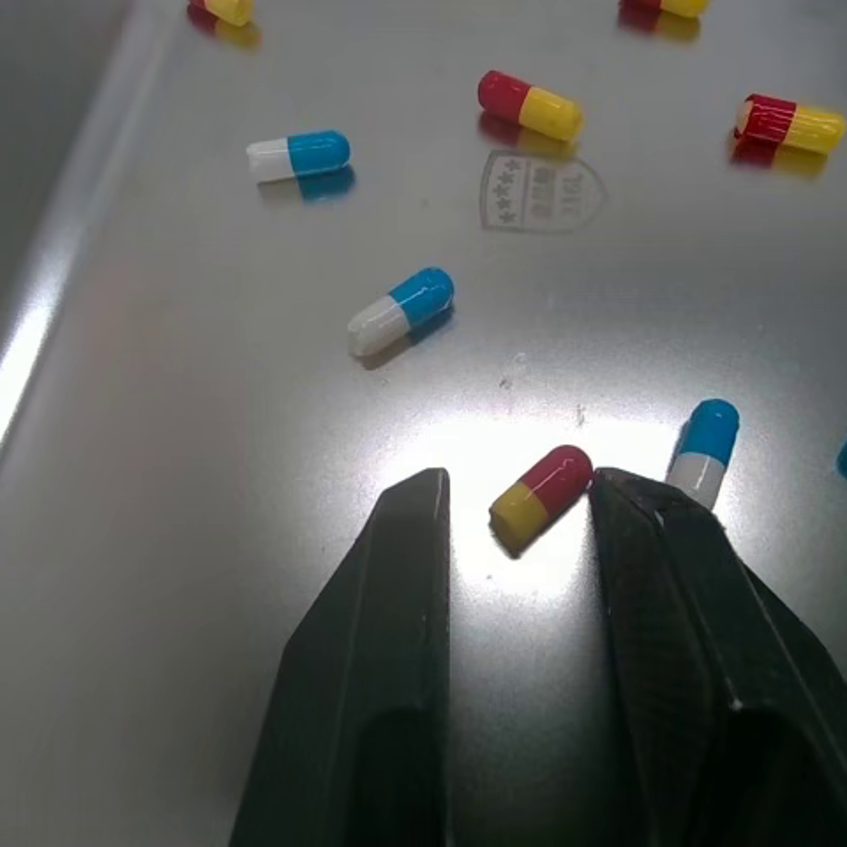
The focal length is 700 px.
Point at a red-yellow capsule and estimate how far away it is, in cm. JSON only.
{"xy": [540, 496], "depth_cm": 10.0}
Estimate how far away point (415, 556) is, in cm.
7.4
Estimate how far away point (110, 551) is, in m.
0.101
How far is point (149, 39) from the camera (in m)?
0.149
